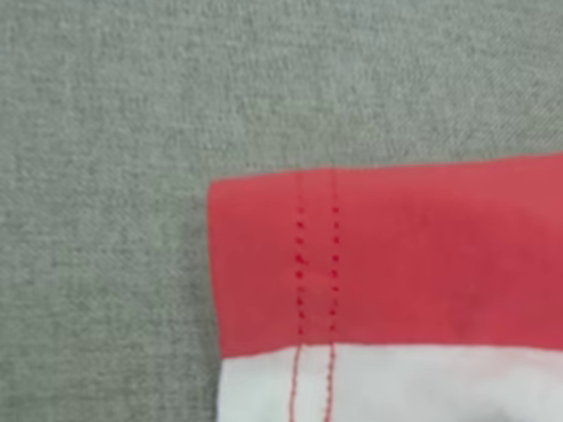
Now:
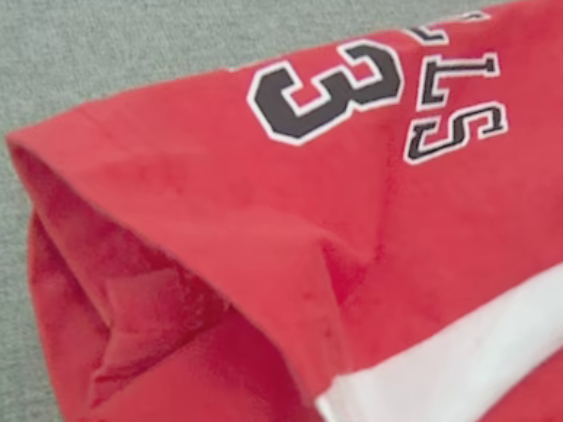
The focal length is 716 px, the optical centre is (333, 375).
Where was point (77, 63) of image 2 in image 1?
[389, 127]
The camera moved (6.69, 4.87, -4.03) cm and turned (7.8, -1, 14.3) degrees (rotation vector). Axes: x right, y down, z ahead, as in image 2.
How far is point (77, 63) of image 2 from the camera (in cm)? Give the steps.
In image 1: (389, 127)
Lens distortion: small
Corrected for the turn = (389, 127) rotated by (-7.8, 1, -14.3) degrees = (350, 223)
Shift in x = 350 − 77 = 273 px
Pixels from centre = 350 − 333 = 17 px
Depth = (focal length × move right − pixels from centre × move ahead) ÷ shift = (716 × 6.69 − 17 × (-4.03)) ÷ 273 = (4790.04 − (-68.51)) ÷ 273 = 4858.55 ÷ 273 = 17.8 cm
